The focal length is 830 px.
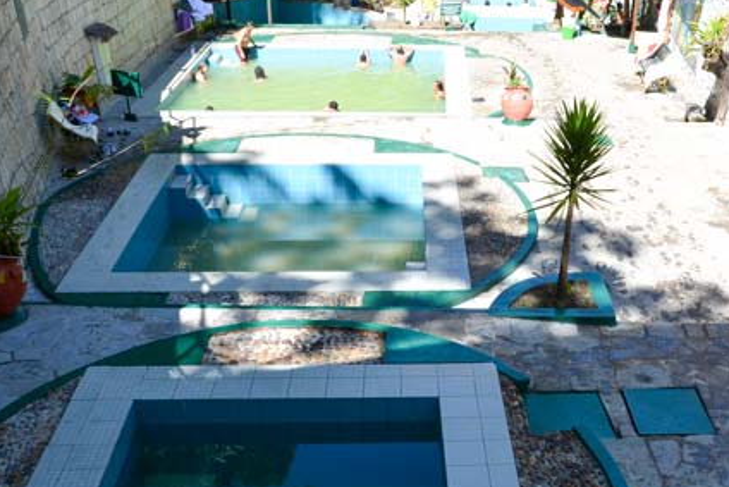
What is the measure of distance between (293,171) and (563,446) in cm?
748

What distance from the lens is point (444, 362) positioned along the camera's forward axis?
761 centimetres

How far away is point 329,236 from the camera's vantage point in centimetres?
1181

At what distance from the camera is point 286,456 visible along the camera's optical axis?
280 inches

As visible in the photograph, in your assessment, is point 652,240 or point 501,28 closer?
point 652,240

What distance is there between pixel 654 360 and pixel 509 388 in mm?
1478

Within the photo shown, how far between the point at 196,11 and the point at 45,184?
1027 cm

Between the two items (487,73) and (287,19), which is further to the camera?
(287,19)

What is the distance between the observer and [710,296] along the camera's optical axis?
9059 millimetres

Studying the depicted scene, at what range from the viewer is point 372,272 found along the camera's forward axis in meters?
9.66

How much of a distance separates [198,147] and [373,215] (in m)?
3.27

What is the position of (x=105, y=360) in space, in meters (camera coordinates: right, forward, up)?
(-2.32, 7.95, -1.08)

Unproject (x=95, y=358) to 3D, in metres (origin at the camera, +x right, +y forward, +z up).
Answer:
(-2.45, 8.07, -1.08)

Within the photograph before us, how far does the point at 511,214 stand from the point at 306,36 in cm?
1225

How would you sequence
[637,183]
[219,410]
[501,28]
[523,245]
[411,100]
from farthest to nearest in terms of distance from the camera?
[501,28] > [411,100] > [637,183] > [523,245] > [219,410]

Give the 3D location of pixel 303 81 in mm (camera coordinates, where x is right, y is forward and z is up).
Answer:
(-1334, 19656, 3693)

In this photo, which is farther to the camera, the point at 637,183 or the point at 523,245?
the point at 637,183

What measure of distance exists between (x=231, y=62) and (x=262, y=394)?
1468 centimetres

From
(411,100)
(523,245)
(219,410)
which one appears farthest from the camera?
(411,100)

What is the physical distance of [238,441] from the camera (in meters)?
7.28

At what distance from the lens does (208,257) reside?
449 inches

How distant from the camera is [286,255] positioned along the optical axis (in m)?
11.3

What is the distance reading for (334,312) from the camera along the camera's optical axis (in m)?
8.70
